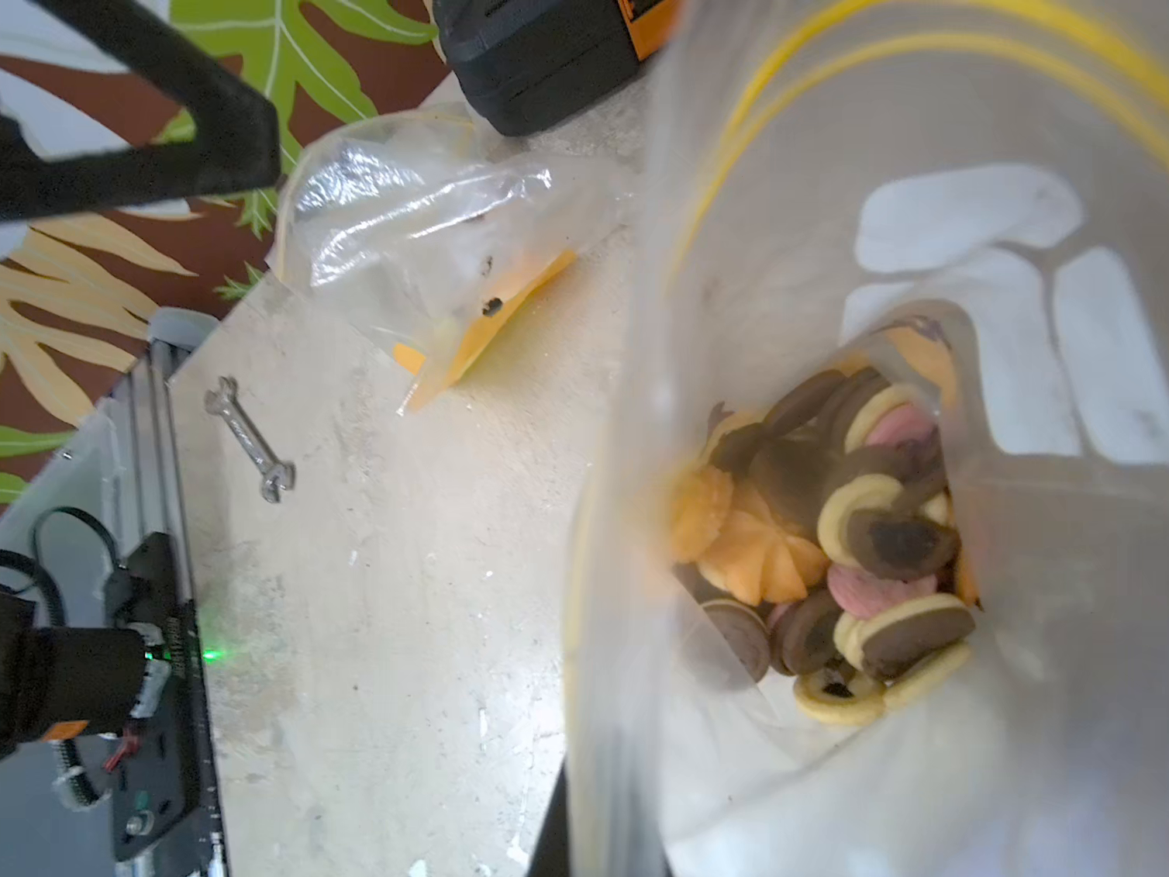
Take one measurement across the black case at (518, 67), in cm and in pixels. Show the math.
True size ≈ 11.1 cm
Edge pixels: (451, 67), (639, 67)
Apparent size = 639 − 451 = 188 px
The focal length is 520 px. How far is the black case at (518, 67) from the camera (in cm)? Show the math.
Depth = focal length × true size / apparent size = 520 × 11.1 / 188 = 30.7 cm
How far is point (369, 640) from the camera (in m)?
0.301
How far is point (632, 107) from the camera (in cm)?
32.1
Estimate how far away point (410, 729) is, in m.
0.274
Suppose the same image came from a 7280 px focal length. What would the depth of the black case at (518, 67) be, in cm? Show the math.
Depth = focal length × true size / apparent size = 7280 × 11.1 / 188 = 429.8 cm
